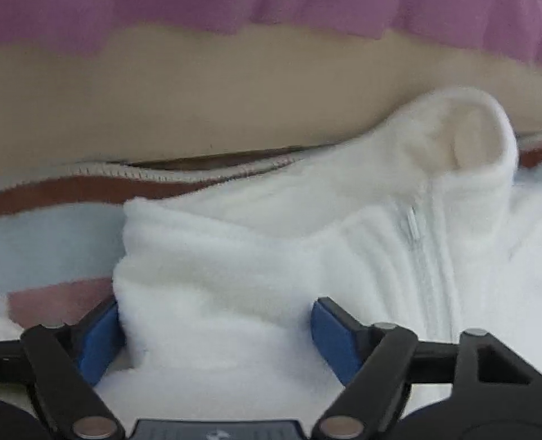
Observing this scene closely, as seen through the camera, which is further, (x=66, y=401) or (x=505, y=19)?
(x=505, y=19)

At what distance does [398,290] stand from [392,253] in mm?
16

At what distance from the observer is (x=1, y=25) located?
0.106 metres

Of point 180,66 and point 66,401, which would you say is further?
point 180,66

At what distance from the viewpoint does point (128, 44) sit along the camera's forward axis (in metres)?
0.130

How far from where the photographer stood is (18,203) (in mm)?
164

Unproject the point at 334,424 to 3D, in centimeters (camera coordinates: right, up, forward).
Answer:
(1.1, -3.4, 6.4)

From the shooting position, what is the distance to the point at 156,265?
0.146 metres

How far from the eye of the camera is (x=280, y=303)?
153mm

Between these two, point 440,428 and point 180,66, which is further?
point 180,66

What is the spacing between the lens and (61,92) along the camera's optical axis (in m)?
0.134

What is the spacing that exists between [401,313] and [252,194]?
8.2cm

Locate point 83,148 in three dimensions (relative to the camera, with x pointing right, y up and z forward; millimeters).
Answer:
(-76, 30, 158)

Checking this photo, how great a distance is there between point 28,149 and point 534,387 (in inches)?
7.24

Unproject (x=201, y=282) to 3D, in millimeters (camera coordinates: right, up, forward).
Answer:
(-25, -23, 149)

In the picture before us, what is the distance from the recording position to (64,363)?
7.7 centimetres

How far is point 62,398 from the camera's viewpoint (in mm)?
66

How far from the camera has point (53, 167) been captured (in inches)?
6.34

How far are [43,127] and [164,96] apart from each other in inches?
1.94

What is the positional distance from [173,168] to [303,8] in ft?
0.300

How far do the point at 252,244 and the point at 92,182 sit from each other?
0.078 metres
